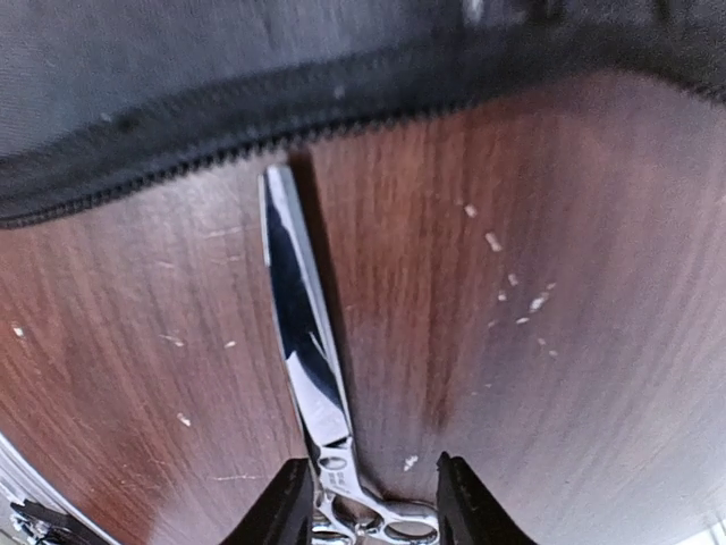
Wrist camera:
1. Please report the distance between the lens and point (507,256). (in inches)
2.6 inches
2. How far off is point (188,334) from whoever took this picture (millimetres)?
74 millimetres
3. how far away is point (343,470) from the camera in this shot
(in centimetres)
9.7 centimetres
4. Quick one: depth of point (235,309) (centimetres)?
7.0 centimetres
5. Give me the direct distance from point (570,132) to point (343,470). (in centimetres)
9.7 centimetres
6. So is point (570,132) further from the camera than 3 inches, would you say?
No
